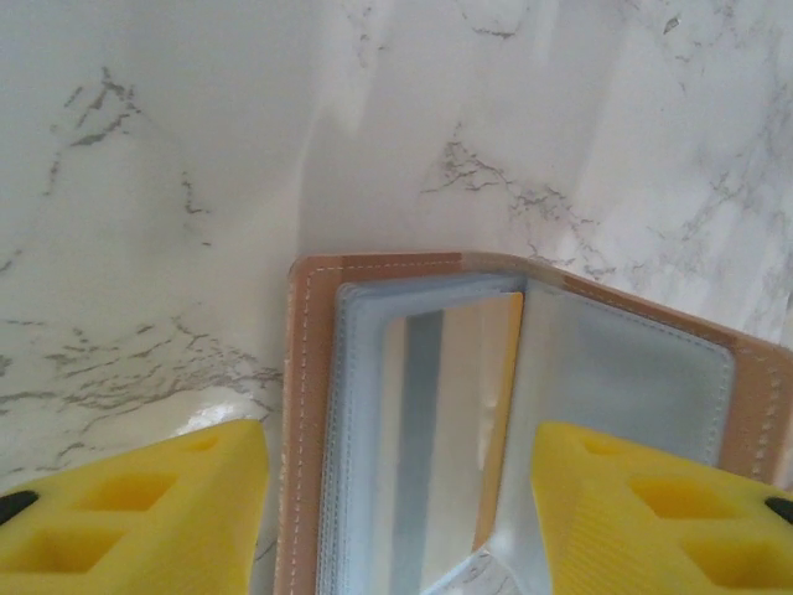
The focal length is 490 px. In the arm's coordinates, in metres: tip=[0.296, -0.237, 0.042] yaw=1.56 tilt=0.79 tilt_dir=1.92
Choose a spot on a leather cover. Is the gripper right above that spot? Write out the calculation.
Leather cover: pixel (756, 443)
Going straight down, the gripper lands at: (356, 420)
Offset right in the picture ≈ 0.058 m
Offset up in the picture ≈ -0.002 m
Picture right, in the arm's axes = (cos(yaw), sin(yaw)) = (cos(1.56), sin(1.56)) = (0.011, 1.000)
Picture up, in the arm's axes = (-sin(yaw), cos(yaw)) = (-1.000, 0.011)
Move = offset right * picture right + offset up * picture up = 0.058 * (0.011, 1.000) + (-0.002) * (-1.000, 0.011) = (0.003, 0.058) m
Goal = tip + move = (0.296, -0.237) + (0.003, 0.058) = (0.299, -0.179) m
Distance to move = sqrt(0.003^2 + 0.058^2) = 0.058 m
Lined up (within 0.02 m)? 0.058 >= 0.02, so no
